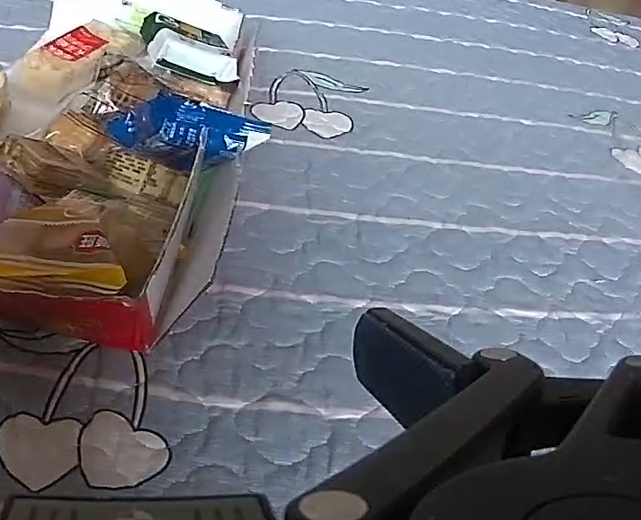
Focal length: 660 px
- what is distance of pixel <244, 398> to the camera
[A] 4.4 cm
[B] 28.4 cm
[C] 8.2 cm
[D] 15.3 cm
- B
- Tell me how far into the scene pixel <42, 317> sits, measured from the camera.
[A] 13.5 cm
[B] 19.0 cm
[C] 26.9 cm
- C
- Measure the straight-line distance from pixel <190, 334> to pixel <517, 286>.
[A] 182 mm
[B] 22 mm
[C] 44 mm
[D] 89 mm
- A
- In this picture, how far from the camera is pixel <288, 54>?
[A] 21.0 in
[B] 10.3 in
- A
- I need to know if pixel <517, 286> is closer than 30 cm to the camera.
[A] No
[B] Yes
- A
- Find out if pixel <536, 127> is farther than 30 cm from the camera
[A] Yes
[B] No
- A
